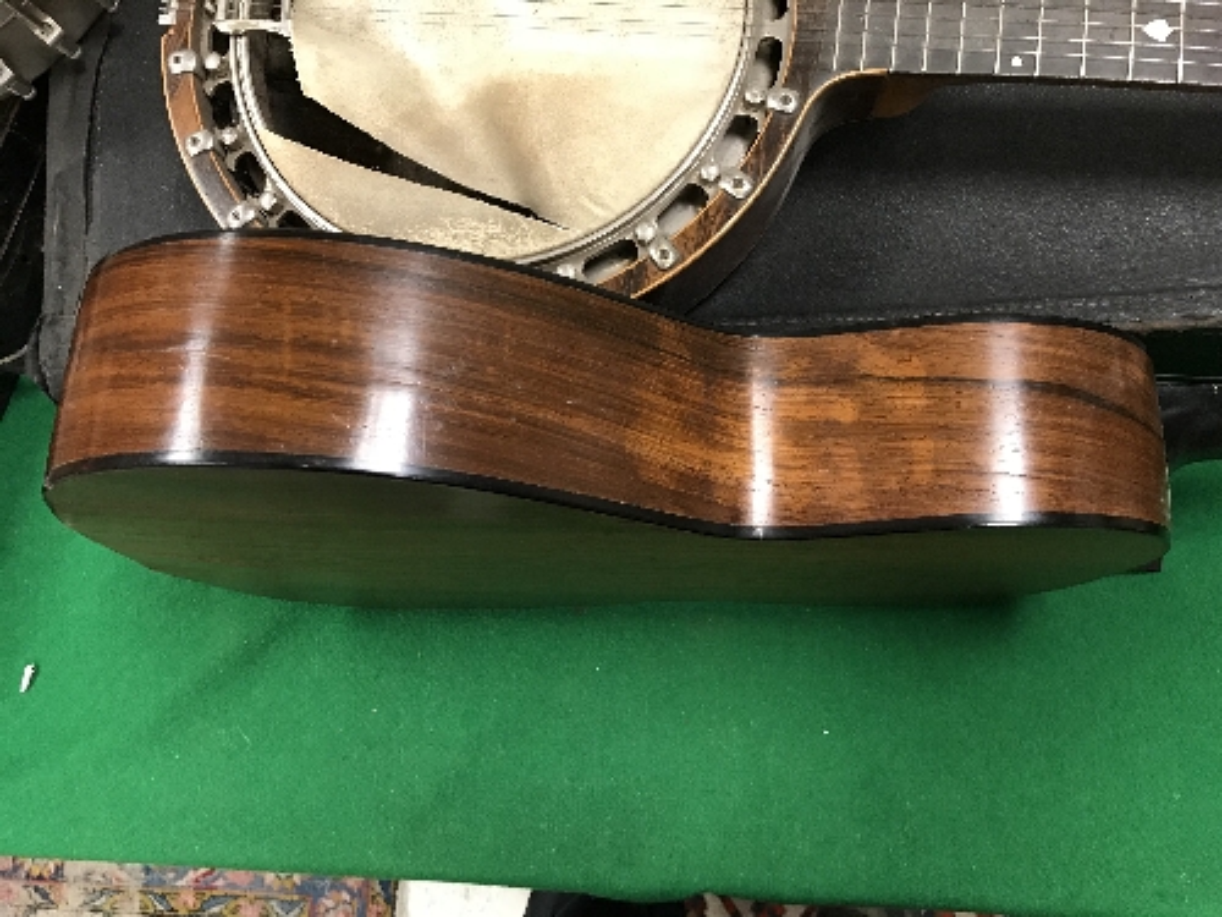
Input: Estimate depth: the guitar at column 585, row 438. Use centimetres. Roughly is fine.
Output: approx. 69 centimetres
